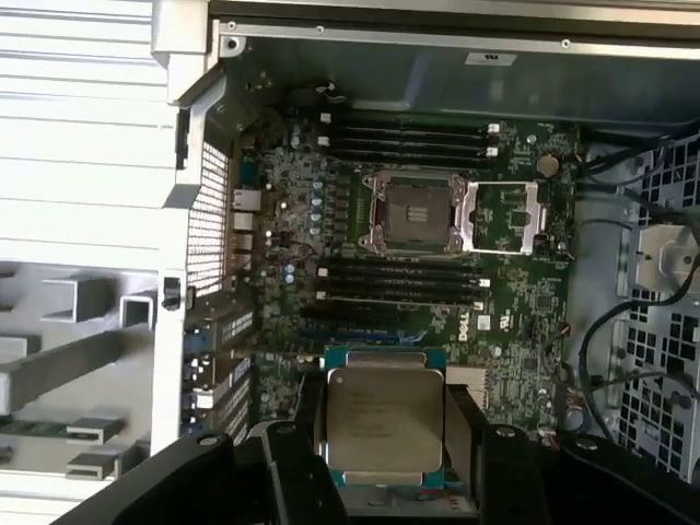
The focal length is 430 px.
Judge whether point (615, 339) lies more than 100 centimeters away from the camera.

Nope

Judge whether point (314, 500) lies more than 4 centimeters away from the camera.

Yep

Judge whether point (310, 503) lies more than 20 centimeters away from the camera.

Nope

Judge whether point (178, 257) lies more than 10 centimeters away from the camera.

Yep

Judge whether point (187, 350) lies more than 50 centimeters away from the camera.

Nope

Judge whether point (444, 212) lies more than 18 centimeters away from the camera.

Yep

